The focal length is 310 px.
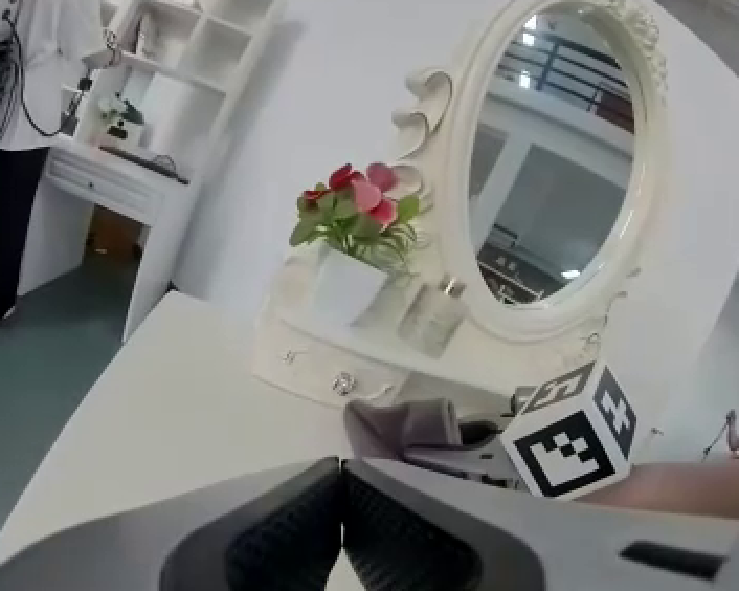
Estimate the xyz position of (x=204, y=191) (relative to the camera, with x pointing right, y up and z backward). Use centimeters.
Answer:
(-93.3, 60.5, -161.1)

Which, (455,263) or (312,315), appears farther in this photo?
(455,263)

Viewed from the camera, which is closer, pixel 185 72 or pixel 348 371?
pixel 348 371

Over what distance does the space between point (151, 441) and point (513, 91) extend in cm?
382.2

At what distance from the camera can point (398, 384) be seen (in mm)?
368

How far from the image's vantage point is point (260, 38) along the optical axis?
1269 mm

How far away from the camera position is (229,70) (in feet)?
4.41

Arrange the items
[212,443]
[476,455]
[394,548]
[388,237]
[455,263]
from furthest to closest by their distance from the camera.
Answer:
[455,263]
[388,237]
[476,455]
[212,443]
[394,548]

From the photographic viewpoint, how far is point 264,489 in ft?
0.26

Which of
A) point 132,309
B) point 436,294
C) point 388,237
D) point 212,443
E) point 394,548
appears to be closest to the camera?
point 394,548

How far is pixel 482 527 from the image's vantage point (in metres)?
0.06

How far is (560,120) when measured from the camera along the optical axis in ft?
8.74

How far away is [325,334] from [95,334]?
4.978ft

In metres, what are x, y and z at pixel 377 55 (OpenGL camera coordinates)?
(0.064, 1.143, -1.309)

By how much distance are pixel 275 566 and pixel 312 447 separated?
0.22m

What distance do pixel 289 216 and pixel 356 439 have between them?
52.31 inches

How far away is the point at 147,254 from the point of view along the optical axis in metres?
1.16

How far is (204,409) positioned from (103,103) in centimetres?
188.3

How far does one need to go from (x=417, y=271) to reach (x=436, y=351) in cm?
12.4

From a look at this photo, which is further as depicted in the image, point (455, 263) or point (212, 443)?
point (455, 263)

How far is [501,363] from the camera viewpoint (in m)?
0.57

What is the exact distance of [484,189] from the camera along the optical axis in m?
3.04

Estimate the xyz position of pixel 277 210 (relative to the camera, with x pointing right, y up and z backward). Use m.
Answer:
(-0.450, 0.425, -1.490)
